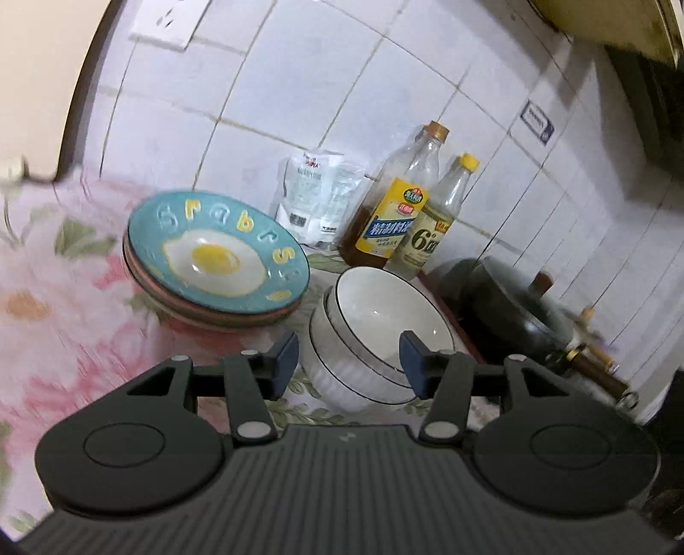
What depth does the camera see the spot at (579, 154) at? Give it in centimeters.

61.3 centimeters or so.

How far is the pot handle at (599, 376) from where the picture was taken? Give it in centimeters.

About 36.8 centimeters.

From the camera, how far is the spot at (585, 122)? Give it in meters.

Its depth is about 0.557 meters.

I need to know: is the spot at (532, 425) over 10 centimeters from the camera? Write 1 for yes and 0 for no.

0

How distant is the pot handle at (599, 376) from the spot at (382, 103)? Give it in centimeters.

That's roughly 54.5 centimeters.

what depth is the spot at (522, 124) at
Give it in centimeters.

I'd estimate 51.9 centimeters.

